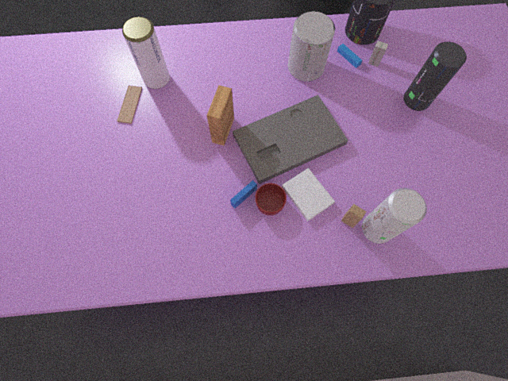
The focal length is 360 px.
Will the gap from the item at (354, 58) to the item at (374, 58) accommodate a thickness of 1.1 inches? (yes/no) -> no
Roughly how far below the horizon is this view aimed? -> 70 deg
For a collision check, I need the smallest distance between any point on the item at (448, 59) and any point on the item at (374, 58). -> 3.0 inches
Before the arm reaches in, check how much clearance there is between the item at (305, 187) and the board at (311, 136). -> 0.6 inches
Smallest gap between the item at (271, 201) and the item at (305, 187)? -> 0.3 inches
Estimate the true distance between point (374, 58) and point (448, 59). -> 6.6 inches
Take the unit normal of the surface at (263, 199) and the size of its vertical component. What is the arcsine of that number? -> 90 deg
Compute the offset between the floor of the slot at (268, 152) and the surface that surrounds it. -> 0.3 inches
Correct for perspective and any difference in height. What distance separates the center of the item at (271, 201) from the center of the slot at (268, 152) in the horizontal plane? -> 3.5 inches
